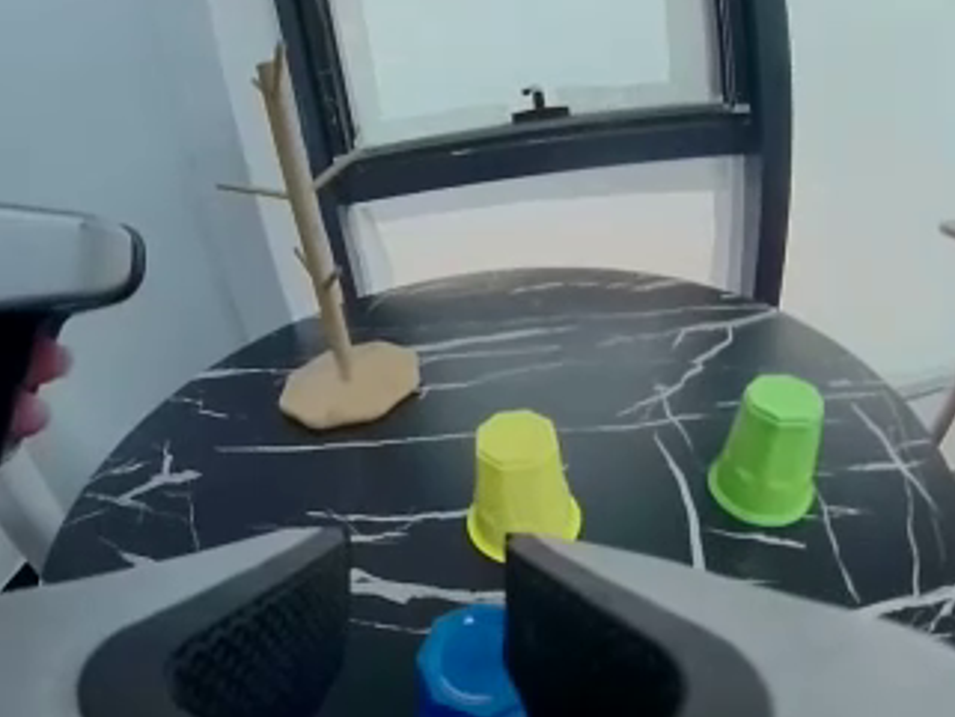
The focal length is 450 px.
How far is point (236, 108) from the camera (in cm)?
58.8
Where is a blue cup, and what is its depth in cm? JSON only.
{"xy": [468, 700], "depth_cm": 12.5}
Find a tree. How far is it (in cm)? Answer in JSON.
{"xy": [325, 290], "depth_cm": 44.5}
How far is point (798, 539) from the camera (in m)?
0.211
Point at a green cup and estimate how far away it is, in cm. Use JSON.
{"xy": [763, 450], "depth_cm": 22.3}
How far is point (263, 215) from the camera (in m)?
0.646
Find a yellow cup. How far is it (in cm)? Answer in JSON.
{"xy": [519, 486], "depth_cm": 24.0}
